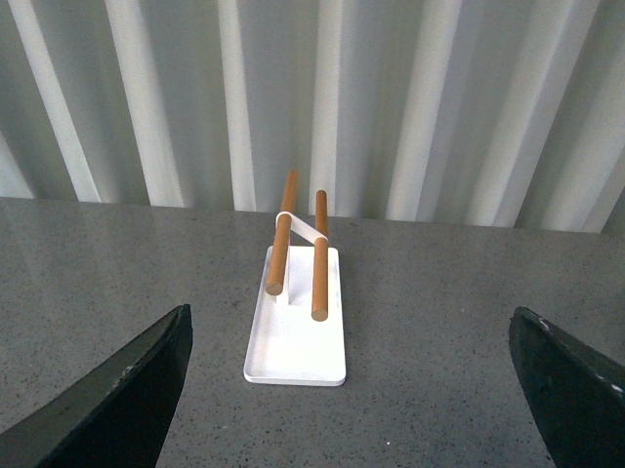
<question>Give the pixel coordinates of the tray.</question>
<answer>[292, 352]</answer>
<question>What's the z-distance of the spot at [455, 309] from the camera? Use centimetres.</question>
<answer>Estimated at 51.1 cm.</answer>
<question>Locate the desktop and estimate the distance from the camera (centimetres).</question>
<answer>[439, 389], 40.3 cm</answer>
